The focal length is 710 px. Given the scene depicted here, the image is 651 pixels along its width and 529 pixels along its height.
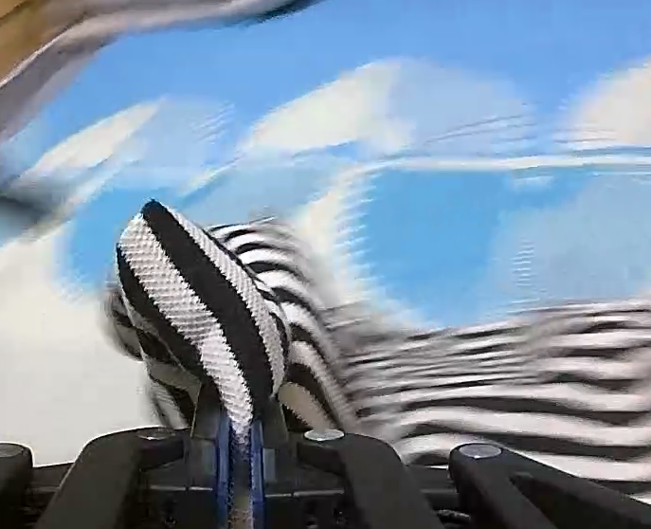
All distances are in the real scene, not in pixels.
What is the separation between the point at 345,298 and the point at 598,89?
273 mm

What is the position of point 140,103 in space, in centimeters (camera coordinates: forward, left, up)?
(83.0, 22.4, 19.6)

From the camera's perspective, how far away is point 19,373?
496mm

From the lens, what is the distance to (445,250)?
0.449 metres

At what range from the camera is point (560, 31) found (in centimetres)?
61.8

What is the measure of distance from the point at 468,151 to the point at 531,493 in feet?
1.509

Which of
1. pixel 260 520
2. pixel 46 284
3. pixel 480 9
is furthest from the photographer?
pixel 480 9

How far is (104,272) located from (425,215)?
0.266 metres

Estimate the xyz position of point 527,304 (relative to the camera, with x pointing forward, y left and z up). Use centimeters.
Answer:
(39.1, -11.5, -2.3)

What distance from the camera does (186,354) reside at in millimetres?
134

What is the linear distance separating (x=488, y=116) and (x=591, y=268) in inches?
7.89

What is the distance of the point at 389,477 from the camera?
0.288 ft

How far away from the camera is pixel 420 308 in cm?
41.9

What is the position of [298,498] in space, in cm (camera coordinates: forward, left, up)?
(9.1, 0.3, -3.1)

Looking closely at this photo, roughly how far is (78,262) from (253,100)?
0.258 meters

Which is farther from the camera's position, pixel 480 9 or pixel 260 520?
pixel 480 9

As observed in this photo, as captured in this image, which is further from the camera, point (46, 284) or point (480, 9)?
point (480, 9)

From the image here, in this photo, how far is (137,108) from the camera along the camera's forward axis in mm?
819

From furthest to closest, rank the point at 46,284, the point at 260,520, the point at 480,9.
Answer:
the point at 480,9
the point at 46,284
the point at 260,520

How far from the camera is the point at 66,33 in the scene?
1104mm

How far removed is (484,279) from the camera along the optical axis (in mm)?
418

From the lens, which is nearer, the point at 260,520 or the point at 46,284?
the point at 260,520
